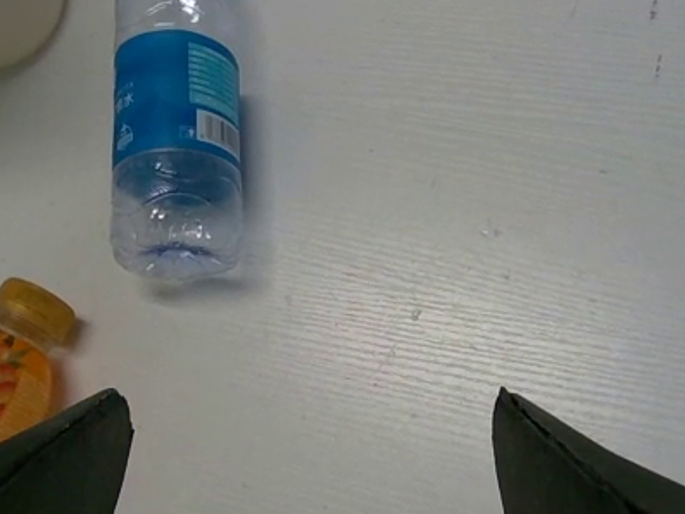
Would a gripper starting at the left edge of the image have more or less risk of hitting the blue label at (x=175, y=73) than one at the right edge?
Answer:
more
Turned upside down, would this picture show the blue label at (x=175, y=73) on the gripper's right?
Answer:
yes
